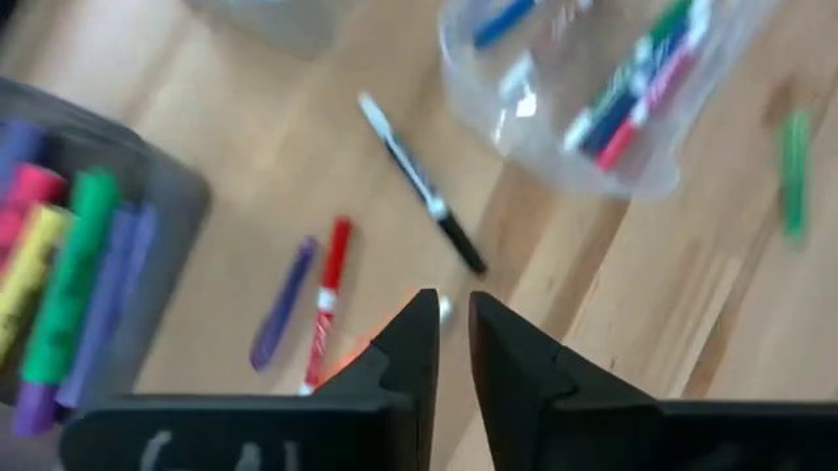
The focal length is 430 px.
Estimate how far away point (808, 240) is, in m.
0.28
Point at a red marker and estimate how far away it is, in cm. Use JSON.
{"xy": [327, 296], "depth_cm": 26.1}
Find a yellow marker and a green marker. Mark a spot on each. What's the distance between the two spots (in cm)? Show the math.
Yellow marker: at (47, 220), depth: about 23.4 cm
Green marker: at (795, 126), depth: about 28.6 cm
Difference in the image plane: about 46.8 cm
Depth difference = 28.6 - 23.4 = 5.2 cm
Total distance = sqrt(difference in the image plane^2 + depth difference^2) = sqrt(46.8^2 + 5.2^2) = 47.1 cm
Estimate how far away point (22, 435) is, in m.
0.23
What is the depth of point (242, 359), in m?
0.27
